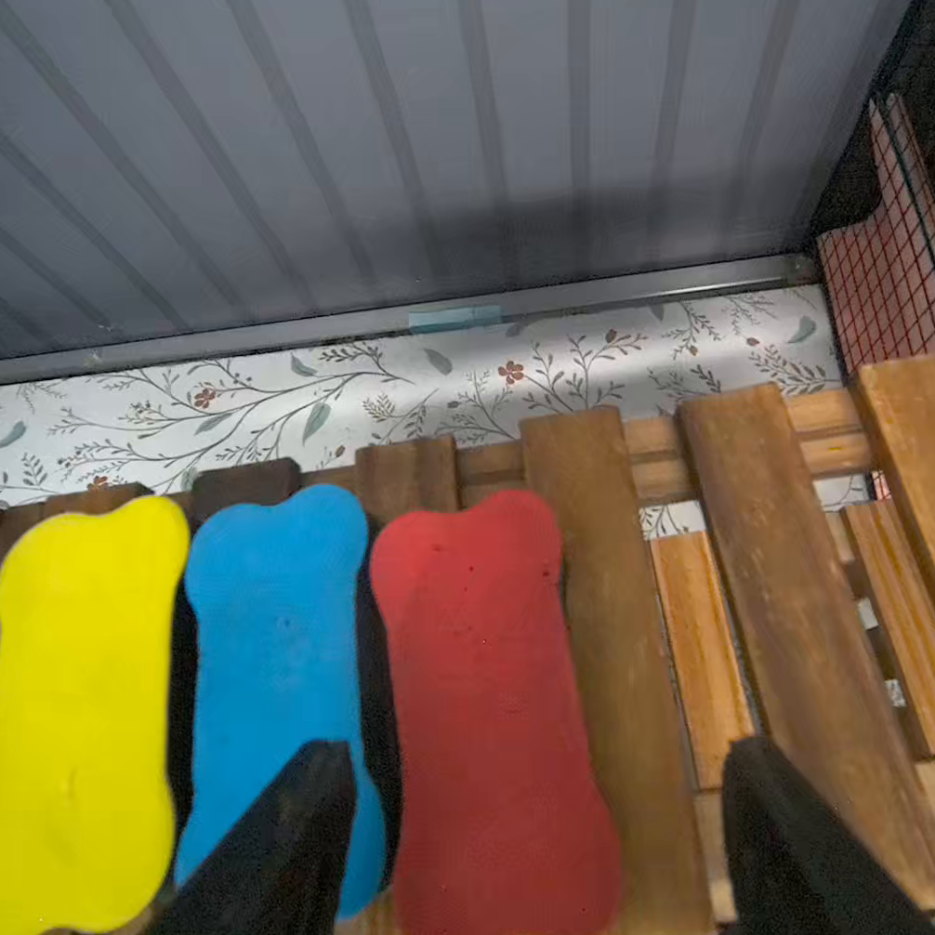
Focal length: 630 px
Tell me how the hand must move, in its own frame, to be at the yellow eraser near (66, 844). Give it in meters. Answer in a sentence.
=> For the jaws to reach the yellow eraser near (66, 844), they need to travel 0.079 meters left, 0.022 meters down and 0.002 meters forward.
